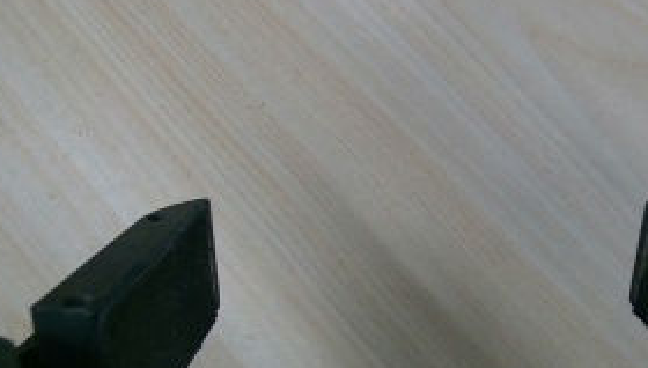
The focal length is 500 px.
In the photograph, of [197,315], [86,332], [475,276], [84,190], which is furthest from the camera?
[84,190]

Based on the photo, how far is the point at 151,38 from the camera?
16.9cm

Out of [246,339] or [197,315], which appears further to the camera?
[246,339]

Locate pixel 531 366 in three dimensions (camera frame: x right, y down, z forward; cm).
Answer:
(5.8, 5.1, 13.4)

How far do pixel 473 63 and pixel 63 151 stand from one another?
0.426 feet

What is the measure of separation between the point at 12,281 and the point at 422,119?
0.131 metres

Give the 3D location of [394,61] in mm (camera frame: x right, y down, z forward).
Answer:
(22, -38, 157)

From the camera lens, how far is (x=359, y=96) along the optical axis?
156 mm

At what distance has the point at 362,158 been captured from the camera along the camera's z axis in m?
0.152

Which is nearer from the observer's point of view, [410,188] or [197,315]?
[197,315]

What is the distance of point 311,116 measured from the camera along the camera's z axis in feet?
0.514

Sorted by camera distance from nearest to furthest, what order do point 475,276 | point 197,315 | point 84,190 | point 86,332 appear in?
point 86,332 → point 197,315 → point 475,276 → point 84,190

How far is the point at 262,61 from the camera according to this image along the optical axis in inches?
6.40

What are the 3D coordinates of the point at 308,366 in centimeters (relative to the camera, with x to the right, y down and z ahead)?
(-0.4, 5.2, 14.2)

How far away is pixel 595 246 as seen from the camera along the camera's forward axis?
13.8cm

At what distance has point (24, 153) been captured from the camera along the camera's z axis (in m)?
0.167

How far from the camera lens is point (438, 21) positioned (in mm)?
157

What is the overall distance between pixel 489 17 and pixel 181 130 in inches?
4.05

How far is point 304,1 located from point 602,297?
0.422 feet

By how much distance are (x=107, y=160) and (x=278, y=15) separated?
0.070 meters

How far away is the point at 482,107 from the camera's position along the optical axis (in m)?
0.150
